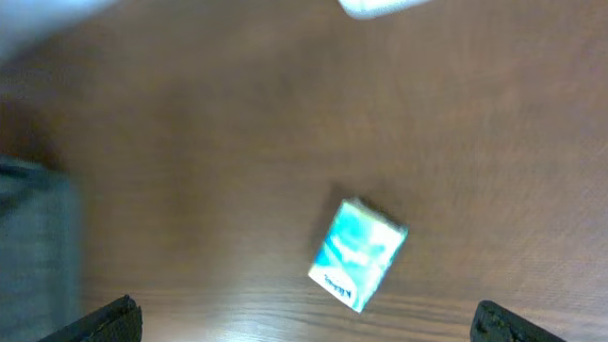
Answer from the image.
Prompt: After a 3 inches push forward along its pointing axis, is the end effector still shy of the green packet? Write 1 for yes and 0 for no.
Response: 1

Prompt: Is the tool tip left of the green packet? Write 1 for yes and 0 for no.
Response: 1

